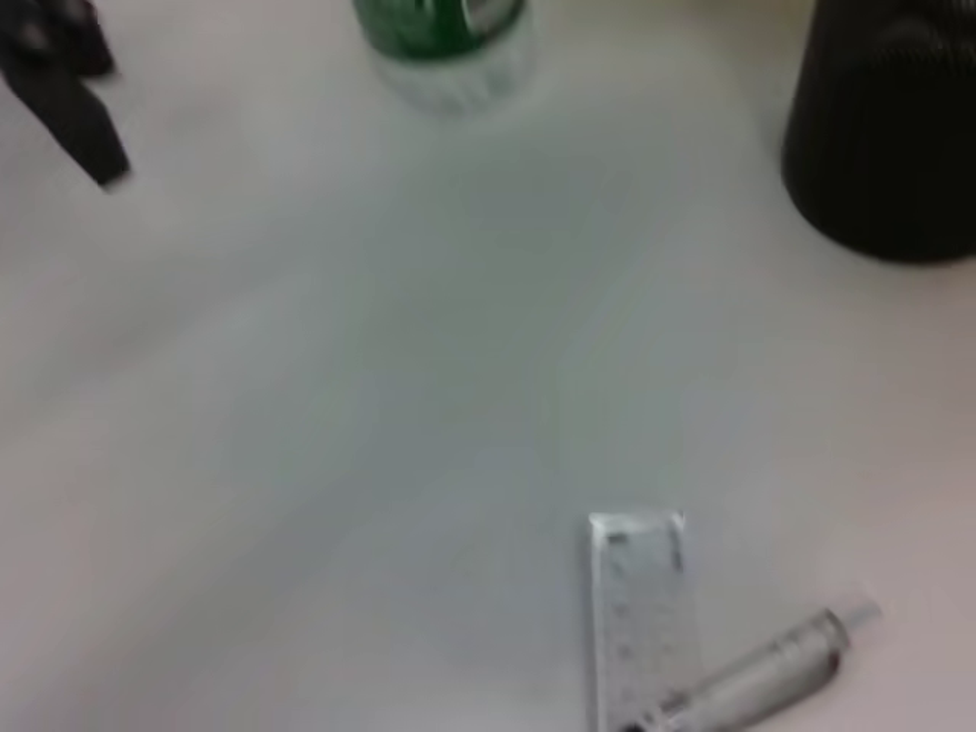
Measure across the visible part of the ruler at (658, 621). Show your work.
Physical span ≈ 2.6 cm
Edge pixels: (593, 623), (694, 620)
Span in the image = √((694 − 593)² + (623 − 620)²) = 101 px
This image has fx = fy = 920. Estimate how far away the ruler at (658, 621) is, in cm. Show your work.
Distance from the camera = focal length × physical span ÷ span in the image = 920 × 2.6 ÷ 101 = 23.7 cm
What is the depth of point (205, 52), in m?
0.37
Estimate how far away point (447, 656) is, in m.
0.25
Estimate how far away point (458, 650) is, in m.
0.25
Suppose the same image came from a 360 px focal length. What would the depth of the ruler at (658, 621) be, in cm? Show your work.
Distance from the camera = focal length × physical span ÷ span in the image = 360 × 2.6 ÷ 101 = 9.3 cm
